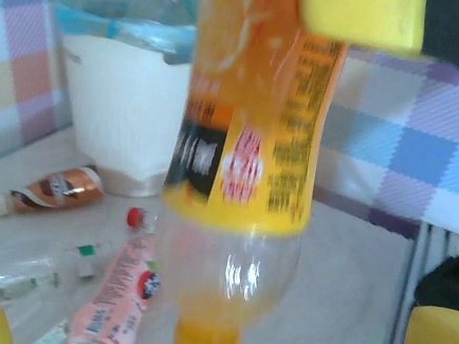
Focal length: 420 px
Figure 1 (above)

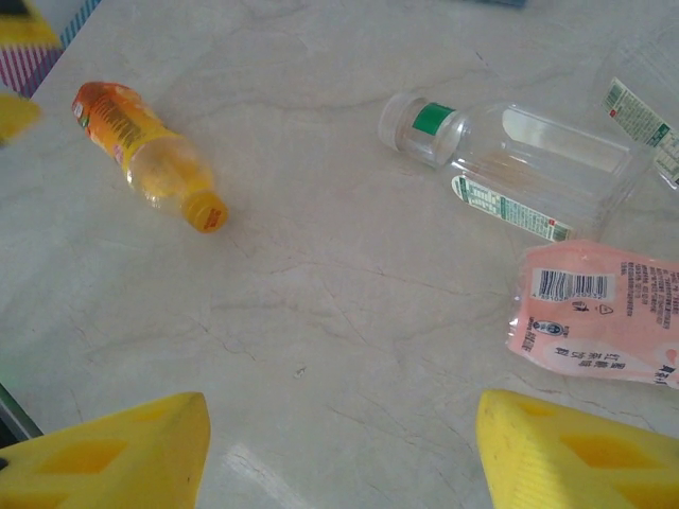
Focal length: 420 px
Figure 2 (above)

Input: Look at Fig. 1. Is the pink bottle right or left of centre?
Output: Left.
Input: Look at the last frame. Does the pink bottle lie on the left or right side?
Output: Right.
